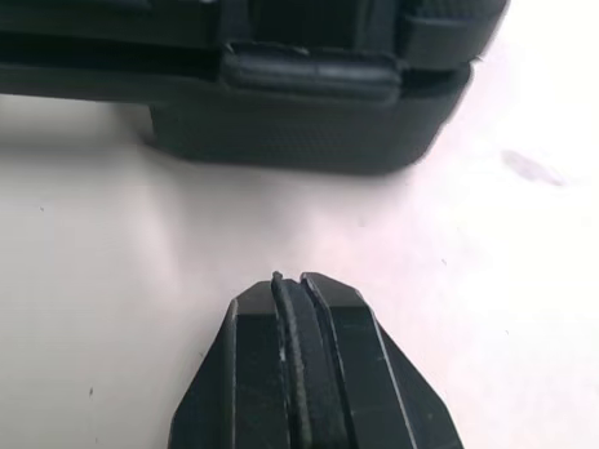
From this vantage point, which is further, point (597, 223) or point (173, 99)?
point (597, 223)

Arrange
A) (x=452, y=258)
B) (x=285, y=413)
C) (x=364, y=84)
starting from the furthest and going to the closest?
1. (x=452, y=258)
2. (x=364, y=84)
3. (x=285, y=413)

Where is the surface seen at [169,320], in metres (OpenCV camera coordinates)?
(-0.026, 0.019, 0.097)

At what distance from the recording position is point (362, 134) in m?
0.10

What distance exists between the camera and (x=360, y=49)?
8.6 cm

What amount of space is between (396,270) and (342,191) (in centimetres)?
2.3

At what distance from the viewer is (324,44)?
8.5cm

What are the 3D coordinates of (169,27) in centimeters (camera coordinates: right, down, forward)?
(-2.1, -3.1, 8.0)

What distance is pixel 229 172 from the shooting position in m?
0.12

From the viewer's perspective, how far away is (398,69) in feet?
0.29

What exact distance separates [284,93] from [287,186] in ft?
0.11

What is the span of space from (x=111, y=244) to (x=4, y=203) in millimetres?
26

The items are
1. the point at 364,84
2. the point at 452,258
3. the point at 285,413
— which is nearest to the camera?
the point at 285,413

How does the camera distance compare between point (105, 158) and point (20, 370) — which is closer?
point (20, 370)

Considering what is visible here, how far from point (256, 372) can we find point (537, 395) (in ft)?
0.21

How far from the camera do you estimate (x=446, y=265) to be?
114mm

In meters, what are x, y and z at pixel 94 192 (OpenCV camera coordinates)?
(-0.046, -0.007, 0.110)

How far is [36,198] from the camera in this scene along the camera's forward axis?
107 millimetres

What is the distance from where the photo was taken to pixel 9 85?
0.09m

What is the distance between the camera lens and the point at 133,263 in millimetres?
103

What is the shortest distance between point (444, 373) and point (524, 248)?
0.126 ft

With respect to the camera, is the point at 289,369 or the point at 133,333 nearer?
the point at 289,369

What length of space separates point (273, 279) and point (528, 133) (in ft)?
0.31
